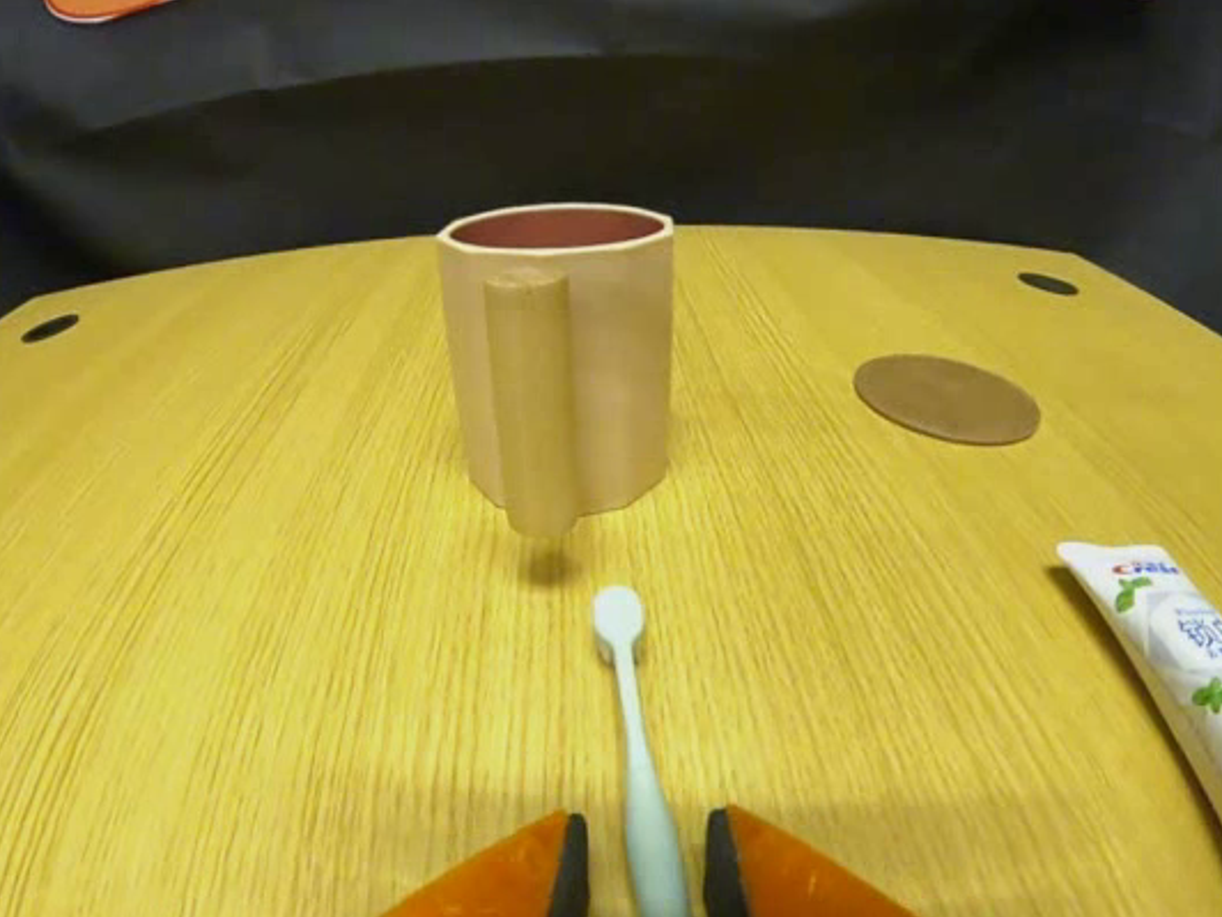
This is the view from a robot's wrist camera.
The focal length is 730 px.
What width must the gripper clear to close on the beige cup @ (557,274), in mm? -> 68 millimeters
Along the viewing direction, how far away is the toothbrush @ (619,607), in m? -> 0.201 meters
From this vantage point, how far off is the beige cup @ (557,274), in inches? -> 6.7 inches
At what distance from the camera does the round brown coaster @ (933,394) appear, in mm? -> 328 millimeters
